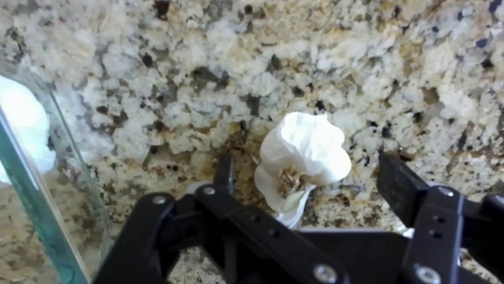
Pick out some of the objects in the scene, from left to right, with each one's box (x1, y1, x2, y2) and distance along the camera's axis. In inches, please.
1. clear glass container: [0, 58, 111, 284]; 4.8 in
2. white garlic bulb: [0, 76, 56, 184]; 5.8 in
3. white garlic bulb: [254, 112, 351, 228]; 5.3 in

